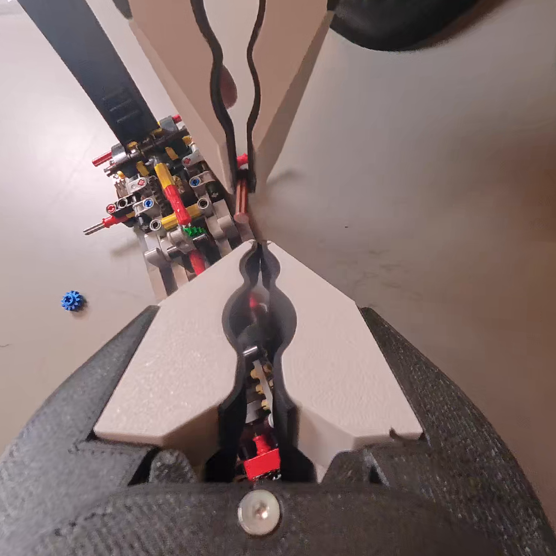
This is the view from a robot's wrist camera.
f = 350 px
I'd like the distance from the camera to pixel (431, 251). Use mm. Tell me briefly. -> The distance from the camera to pixel (431, 251) is 210 mm.
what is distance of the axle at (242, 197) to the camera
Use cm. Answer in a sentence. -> Looking through the camera, the axle at (242, 197) is about 13.2 cm away.
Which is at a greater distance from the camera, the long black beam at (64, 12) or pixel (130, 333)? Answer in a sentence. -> Comparing the long black beam at (64, 12) with pixel (130, 333), the object at greater depth is the long black beam at (64, 12).
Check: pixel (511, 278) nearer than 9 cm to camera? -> no
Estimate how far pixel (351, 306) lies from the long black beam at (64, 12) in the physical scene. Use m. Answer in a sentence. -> The 3D distance between the long black beam at (64, 12) and pixel (351, 306) comes to 0.170 m.
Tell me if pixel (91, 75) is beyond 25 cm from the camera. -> no
